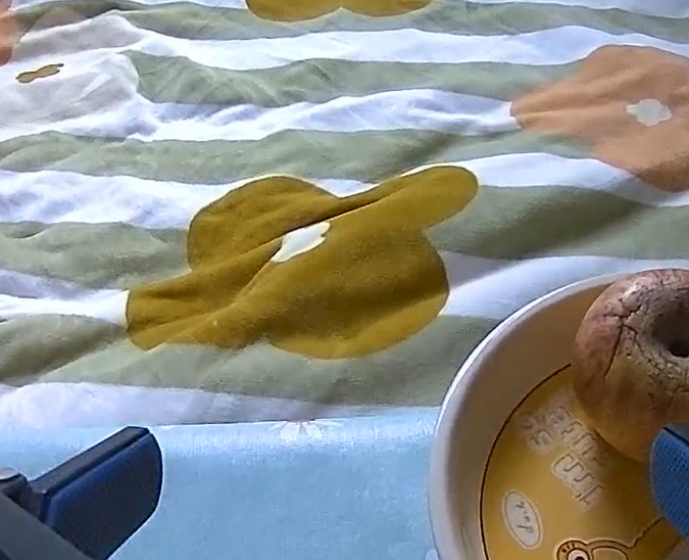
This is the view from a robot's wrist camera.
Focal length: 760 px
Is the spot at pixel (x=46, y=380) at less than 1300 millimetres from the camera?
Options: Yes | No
Yes
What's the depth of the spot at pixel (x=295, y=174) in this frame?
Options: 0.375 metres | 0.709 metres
0.709 metres
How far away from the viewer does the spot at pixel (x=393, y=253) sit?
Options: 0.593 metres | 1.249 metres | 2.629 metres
0.593 metres
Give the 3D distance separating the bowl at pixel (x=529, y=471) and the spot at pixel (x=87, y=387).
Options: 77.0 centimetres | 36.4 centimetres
36.4 centimetres
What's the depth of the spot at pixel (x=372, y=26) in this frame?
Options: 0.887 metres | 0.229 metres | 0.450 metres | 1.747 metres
0.887 metres
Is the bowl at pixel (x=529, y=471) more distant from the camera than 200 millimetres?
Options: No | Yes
Yes
